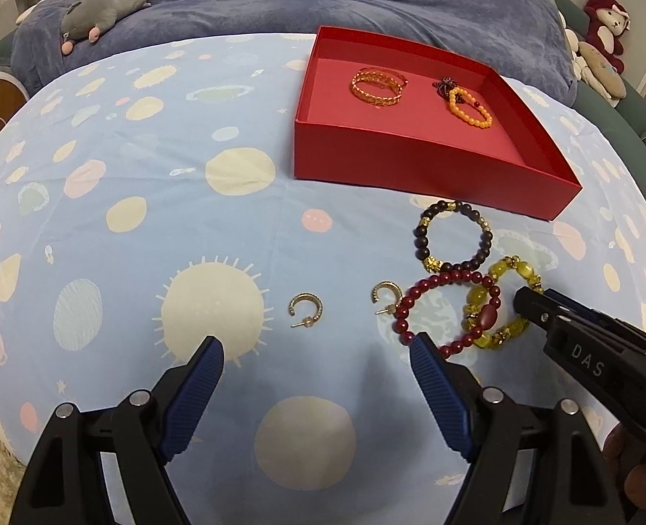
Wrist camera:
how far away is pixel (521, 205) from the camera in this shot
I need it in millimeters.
202 mm

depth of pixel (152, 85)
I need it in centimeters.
27 cm

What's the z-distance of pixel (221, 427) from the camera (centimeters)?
12 cm

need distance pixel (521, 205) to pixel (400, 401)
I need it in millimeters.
185 mm

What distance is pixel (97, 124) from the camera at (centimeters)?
23 cm

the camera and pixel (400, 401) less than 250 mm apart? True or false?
True

